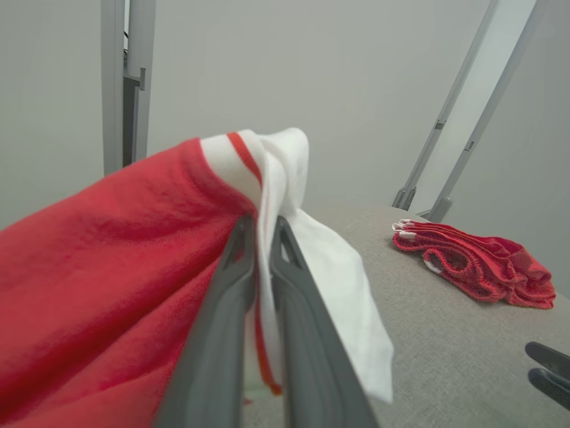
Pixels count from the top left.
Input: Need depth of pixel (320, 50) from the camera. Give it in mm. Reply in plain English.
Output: Approximately 613 mm.
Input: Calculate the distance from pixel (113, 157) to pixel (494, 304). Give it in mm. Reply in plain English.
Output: Roughly 588 mm.
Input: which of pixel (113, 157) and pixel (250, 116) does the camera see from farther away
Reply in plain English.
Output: It's pixel (250, 116).
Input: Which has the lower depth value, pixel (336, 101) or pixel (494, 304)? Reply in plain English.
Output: Pixel (494, 304) is closer to the camera.
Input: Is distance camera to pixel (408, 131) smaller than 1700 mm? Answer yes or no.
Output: yes
